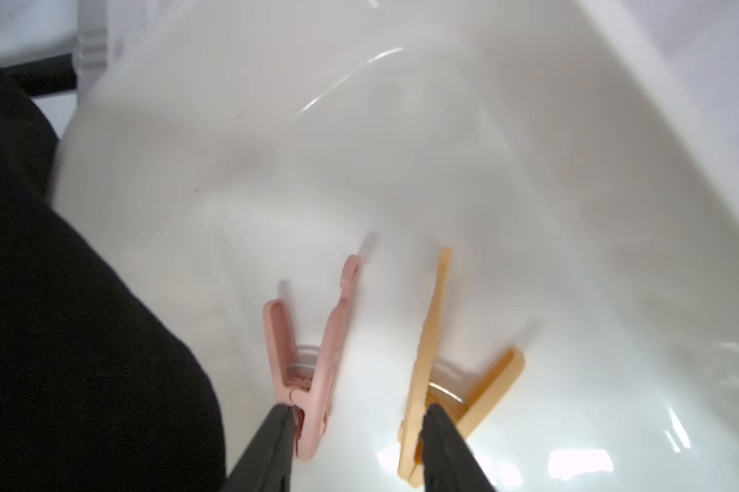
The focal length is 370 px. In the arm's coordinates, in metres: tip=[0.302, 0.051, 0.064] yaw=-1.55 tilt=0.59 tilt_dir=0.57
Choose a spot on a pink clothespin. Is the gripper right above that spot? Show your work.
Pink clothespin: pixel (303, 391)
Going straight down, the gripper lands at: (399, 366)
Offset right in the picture ≈ -0.037 m
Offset up in the picture ≈ -0.010 m
Picture right, in the arm's axes = (cos(yaw), sin(yaw)) = (cos(-1.55), sin(-1.55)) = (0.021, -1.000)
Picture up, in the arm's axes = (-sin(yaw), cos(yaw)) = (1.000, 0.021)
Move = offset right * picture right + offset up * picture up = -0.037 * (0.021, -1.000) + (-0.010) * (1.000, 0.021) = (-0.011, 0.037) m
Goal = tip + move = (0.302, 0.051) + (-0.011, 0.037) = (0.291, 0.088) m
Length of the move = sqrt((-0.011)^2 + 0.037^2) = 0.039 m
Lined up (within 0.02 m)? 0.039 >= 0.02, so no
